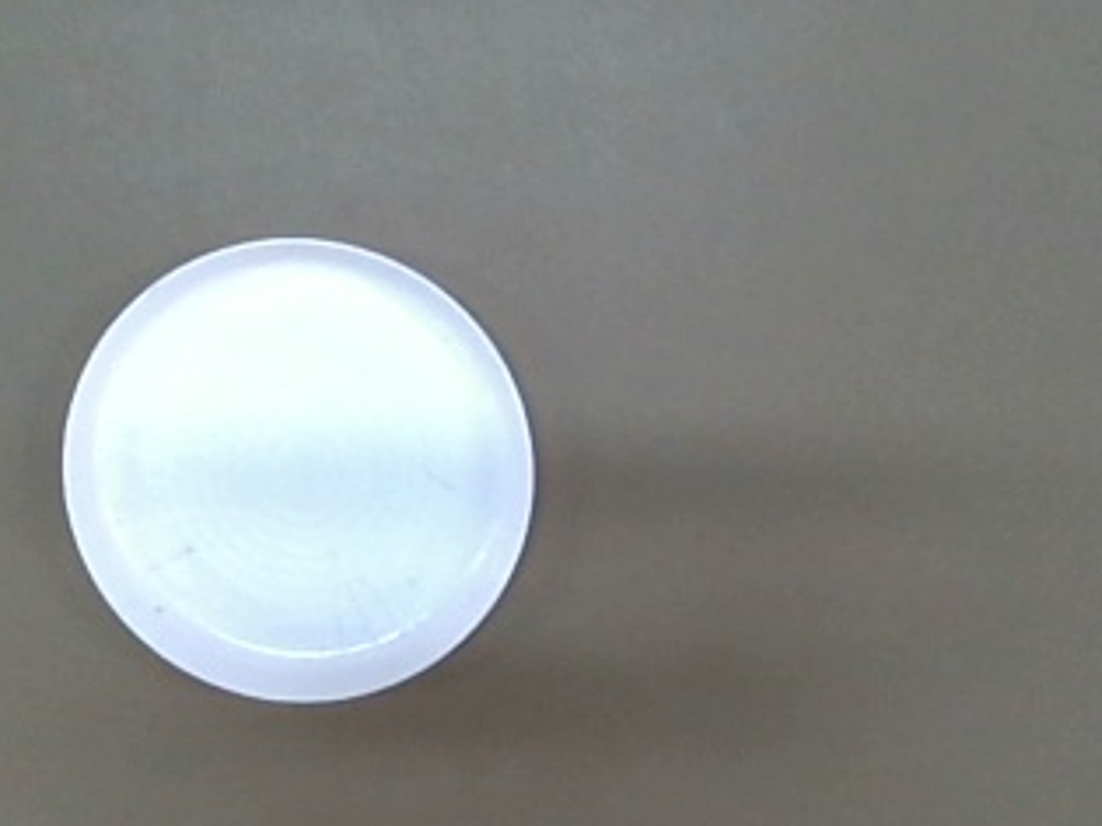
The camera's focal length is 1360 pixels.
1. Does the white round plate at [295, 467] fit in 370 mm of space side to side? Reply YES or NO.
YES
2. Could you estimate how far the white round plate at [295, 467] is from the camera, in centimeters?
54.4
